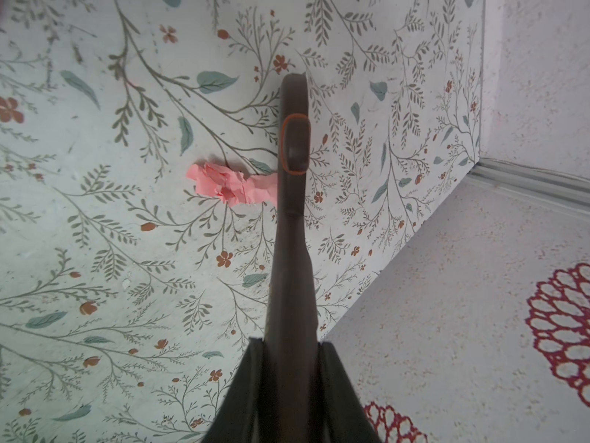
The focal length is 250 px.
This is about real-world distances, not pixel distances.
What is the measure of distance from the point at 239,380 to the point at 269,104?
0.206 metres

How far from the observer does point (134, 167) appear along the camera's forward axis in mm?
184

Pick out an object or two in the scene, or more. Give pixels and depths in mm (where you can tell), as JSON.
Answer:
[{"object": "dark brown brush", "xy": [294, 146]}, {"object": "pink paper scrap", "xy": [232, 185], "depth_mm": 228}]

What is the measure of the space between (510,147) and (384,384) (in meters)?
0.477

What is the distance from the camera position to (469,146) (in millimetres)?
454

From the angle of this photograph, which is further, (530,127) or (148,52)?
(530,127)

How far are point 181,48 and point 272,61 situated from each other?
0.239ft

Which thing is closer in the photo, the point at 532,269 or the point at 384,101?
the point at 384,101

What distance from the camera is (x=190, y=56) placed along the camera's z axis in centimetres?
17.5

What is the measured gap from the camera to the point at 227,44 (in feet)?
0.607

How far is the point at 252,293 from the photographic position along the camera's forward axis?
0.301 m

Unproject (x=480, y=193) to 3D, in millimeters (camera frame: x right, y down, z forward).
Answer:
(396, -57, 532)

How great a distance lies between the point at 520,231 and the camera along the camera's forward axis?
45.5 cm

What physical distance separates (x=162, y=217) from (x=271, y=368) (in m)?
0.173

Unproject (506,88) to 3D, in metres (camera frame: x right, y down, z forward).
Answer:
(0.360, -0.211, 0.420)

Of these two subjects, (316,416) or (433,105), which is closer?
(316,416)

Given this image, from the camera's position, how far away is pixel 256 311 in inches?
12.46

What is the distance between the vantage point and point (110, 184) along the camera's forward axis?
0.180 meters
